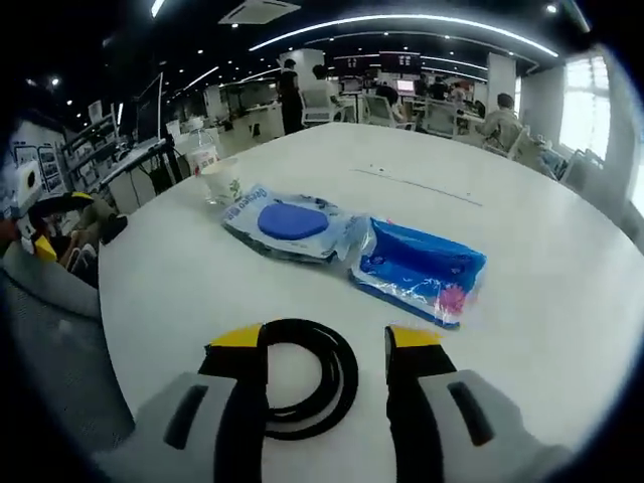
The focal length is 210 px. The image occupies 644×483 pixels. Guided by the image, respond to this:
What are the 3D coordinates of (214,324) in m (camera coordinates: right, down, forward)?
(-0.111, 0.088, 0.182)

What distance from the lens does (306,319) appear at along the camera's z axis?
0.186m

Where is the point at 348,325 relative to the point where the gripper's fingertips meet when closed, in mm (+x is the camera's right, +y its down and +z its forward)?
(10, 23, 51)

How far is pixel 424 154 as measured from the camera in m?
0.547

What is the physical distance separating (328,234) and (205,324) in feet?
0.588

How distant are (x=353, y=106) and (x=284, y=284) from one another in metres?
3.647

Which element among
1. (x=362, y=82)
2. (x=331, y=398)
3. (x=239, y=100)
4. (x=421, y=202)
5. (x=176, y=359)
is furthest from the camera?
(x=239, y=100)

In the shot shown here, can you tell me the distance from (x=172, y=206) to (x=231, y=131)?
18.330ft

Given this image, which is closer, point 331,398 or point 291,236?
point 331,398

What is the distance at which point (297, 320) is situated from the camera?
0.181 meters

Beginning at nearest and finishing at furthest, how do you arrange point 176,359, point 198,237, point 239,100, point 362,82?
point 176,359 → point 198,237 → point 362,82 → point 239,100

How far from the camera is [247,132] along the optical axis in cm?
463.6

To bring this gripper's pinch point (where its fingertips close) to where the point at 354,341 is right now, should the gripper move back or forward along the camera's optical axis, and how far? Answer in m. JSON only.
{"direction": "forward", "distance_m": 0.039}

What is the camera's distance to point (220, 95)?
166.65 inches

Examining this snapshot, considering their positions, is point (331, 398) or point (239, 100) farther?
point (239, 100)

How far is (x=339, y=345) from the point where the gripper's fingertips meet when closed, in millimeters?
46

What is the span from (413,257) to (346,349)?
0.366 feet

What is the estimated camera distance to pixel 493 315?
16.0 cm

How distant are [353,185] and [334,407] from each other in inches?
14.10

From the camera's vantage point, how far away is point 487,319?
158 mm

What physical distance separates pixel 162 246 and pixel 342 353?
33.4 centimetres

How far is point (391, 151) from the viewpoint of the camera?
1.864 ft

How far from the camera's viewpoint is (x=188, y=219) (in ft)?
1.139

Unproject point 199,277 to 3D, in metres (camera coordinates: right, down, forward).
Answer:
(-0.159, 0.050, 0.233)

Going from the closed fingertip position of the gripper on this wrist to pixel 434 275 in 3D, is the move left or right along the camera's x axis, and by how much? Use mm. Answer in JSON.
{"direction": "right", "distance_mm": 100}

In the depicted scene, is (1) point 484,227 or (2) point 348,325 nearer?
(2) point 348,325

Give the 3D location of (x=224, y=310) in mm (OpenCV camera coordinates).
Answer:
(-105, 76, 196)
